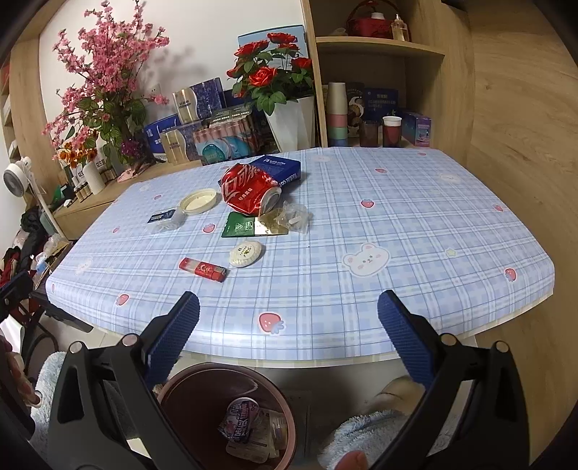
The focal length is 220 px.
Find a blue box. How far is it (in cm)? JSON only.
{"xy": [280, 168], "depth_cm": 47.0}
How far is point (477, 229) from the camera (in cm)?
29.3
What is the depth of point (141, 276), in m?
0.320
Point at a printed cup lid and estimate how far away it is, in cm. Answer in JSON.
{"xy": [240, 416], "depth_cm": 38.6}
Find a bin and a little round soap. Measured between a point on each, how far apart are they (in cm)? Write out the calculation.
Bin: at (181, 383), depth ≈ 31.4 cm
Little round soap: at (246, 250), depth ≈ 31.8 cm
Gap in the image plane ≈ 30.1 cm
Depth gap = 31.8 - 31.4 = 0.4 cm
Straight-line distance = √(gap in the image plane² + depth gap²) = √(30.1² + 0.4²) = 30.1 cm
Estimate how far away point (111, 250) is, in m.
0.398
